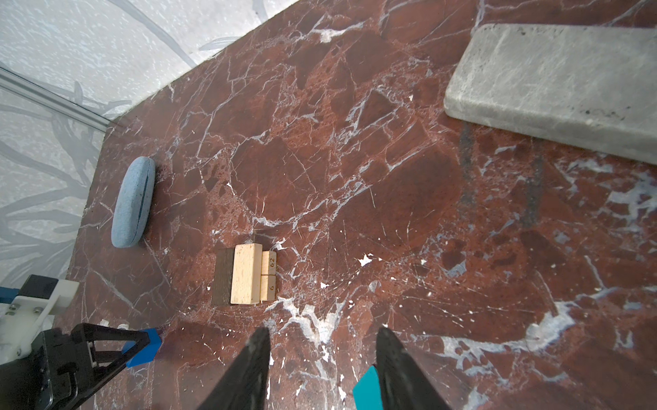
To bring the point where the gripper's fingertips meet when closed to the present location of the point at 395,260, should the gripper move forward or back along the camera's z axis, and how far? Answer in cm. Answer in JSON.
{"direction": "forward", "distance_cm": 11.8}

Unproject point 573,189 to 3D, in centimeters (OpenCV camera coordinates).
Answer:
(18.5, -1.2, 16.9)

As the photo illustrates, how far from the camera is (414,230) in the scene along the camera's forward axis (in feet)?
0.692

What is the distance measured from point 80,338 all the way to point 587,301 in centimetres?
44.8

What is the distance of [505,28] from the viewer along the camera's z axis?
0.183 meters

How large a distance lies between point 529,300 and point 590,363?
41mm

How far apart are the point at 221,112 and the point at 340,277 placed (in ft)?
1.096

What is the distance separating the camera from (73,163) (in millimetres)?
627

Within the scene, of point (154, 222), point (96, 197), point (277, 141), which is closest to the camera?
point (277, 141)

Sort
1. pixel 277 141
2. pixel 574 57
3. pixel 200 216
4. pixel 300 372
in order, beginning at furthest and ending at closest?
pixel 200 216
pixel 277 141
pixel 300 372
pixel 574 57

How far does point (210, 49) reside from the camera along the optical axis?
0.489 meters

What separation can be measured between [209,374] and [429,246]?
0.939ft

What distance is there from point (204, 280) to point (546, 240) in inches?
14.40

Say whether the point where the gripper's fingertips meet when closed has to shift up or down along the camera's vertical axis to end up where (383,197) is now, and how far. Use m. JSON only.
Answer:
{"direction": "up", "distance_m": 0.059}

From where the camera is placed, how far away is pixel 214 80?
0.436 meters

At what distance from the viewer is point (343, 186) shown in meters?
0.256

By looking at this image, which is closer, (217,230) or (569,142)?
(569,142)

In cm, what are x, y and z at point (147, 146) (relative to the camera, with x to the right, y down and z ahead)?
(-36.9, -12.2, 49.6)

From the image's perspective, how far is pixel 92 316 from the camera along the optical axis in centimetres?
43.2

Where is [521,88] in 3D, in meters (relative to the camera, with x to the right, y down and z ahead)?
(0.148, -0.081, 0.169)

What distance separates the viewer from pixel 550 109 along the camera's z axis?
15.9 cm

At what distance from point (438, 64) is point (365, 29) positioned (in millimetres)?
113

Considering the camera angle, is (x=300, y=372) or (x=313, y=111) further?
(x=313, y=111)

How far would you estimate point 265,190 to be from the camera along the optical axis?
0.308 meters

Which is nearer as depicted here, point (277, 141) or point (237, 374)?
point (237, 374)

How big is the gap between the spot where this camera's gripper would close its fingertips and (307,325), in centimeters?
15.5

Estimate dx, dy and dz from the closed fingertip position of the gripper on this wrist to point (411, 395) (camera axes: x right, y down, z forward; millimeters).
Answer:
(25, -4, -33)
